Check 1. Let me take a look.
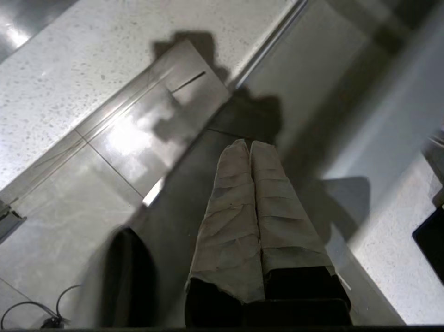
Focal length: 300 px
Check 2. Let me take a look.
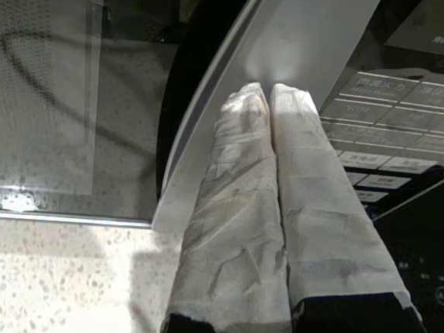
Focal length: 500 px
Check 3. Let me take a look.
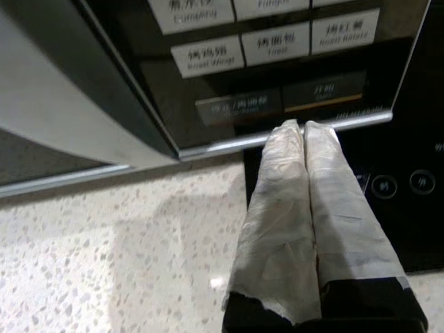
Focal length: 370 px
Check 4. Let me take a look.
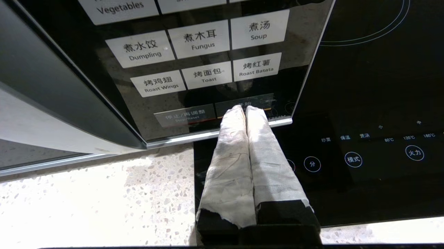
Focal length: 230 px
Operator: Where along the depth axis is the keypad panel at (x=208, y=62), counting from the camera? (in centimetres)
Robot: 9.9 centimetres
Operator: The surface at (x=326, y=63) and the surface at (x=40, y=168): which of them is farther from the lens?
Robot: The surface at (x=326, y=63)
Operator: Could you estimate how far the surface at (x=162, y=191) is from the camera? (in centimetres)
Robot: 17.8 centimetres
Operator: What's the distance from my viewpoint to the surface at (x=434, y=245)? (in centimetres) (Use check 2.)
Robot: 36.4 centimetres
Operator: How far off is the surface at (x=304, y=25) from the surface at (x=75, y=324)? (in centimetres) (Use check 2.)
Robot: 26.5 centimetres
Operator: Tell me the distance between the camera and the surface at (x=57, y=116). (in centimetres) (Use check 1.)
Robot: 35.5 centimetres
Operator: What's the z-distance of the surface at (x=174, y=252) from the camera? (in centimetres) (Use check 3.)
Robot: 20.0 centimetres
